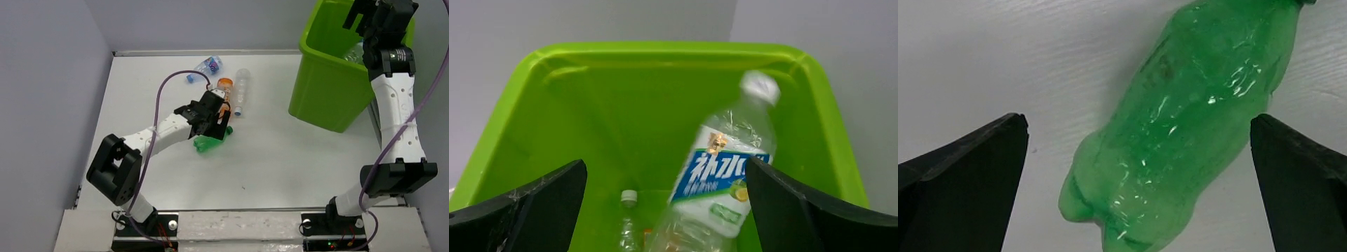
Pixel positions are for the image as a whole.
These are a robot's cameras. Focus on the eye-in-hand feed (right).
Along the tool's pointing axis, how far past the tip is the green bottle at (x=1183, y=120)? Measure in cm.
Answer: 0.7 cm from the fingertips.
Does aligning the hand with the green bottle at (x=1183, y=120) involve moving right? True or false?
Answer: true
